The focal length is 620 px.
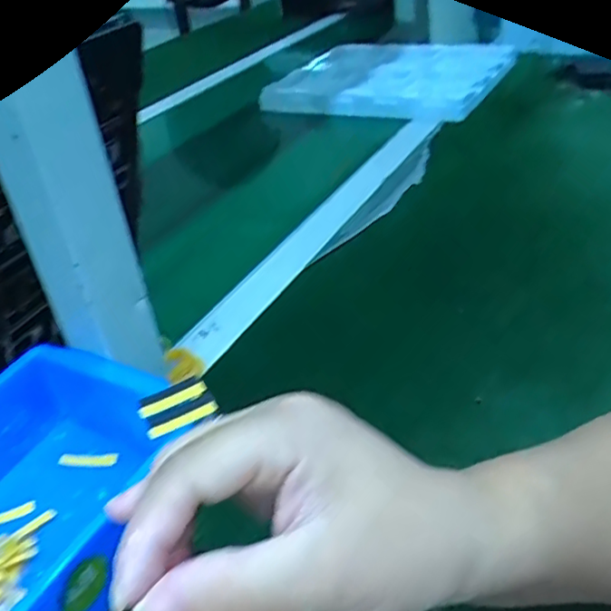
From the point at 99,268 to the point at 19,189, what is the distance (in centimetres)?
5.8

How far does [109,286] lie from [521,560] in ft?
0.85

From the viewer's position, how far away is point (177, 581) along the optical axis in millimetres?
175

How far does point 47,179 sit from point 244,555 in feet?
0.72

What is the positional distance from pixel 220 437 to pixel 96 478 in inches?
8.93

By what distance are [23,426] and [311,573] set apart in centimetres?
28.6

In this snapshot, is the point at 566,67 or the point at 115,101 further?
the point at 566,67

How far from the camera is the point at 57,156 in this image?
12.26 inches

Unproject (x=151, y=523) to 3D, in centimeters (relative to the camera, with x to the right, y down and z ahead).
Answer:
(-4.3, 6.1, 17.5)

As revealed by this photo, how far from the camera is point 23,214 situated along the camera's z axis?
1.095 feet

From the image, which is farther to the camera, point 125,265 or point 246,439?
point 125,265

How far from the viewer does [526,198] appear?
804 mm

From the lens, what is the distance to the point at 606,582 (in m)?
0.25

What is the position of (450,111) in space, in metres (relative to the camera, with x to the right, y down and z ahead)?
(0.191, -0.254, 0.815)

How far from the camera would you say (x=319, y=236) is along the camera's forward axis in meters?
0.62

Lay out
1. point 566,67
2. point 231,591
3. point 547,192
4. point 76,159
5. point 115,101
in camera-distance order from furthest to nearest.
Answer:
1. point 566,67
2. point 547,192
3. point 115,101
4. point 76,159
5. point 231,591

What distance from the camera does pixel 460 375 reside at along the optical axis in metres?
0.42

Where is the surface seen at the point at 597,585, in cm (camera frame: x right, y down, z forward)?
(11.6, 11.1, 24.6)

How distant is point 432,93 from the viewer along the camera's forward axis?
2.709ft

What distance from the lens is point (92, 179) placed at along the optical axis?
1.092 feet

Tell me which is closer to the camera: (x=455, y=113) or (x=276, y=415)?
(x=276, y=415)

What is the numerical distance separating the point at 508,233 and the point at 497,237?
0.03m

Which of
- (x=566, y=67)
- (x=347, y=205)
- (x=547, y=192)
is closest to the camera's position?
(x=347, y=205)
